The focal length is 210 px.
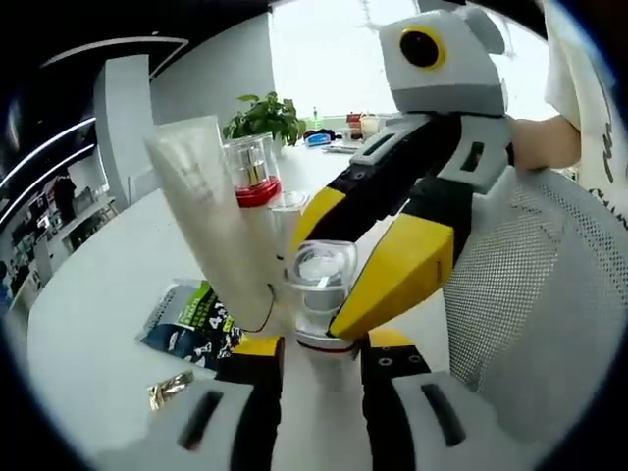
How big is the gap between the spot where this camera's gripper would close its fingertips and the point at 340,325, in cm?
6.8

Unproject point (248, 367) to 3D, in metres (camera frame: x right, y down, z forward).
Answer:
(-0.029, 0.056, 0.071)

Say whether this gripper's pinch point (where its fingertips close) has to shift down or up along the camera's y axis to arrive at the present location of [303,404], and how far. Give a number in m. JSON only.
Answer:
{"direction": "down", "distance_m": 0.081}

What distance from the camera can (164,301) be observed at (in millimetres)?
213

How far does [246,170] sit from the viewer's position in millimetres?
134

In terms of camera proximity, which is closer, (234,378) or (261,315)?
(234,378)

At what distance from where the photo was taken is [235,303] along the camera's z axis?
0.425ft

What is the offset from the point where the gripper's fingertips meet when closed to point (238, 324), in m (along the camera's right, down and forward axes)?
(-0.060, 0.020, 0.021)

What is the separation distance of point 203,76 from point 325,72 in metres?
1.73

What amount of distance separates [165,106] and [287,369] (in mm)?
3874

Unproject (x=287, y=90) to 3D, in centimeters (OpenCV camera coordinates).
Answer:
(-36.8, -168.6, 198.1)

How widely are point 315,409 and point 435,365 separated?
0.10 m

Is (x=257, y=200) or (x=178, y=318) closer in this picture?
(x=257, y=200)

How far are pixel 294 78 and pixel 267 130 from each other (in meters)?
1.74

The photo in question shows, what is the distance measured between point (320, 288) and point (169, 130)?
10.0 centimetres

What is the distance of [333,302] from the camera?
79 mm

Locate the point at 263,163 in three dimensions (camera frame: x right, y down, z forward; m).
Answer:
(-0.040, -0.052, 0.141)

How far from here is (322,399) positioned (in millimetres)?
123

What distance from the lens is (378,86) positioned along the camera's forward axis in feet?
5.75

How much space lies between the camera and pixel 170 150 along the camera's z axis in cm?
7.2

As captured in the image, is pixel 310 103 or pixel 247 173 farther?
pixel 310 103

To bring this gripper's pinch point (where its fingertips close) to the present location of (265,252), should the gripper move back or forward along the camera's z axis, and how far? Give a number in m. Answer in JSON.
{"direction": "forward", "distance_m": 0.024}

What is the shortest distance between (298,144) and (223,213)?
4.007 feet

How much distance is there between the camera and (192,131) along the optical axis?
8.6 centimetres

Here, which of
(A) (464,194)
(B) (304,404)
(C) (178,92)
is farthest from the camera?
(C) (178,92)

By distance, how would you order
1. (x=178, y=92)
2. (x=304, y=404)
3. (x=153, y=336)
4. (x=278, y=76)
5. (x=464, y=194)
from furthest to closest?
1. (x=178, y=92)
2. (x=278, y=76)
3. (x=153, y=336)
4. (x=304, y=404)
5. (x=464, y=194)

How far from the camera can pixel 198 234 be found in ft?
0.31
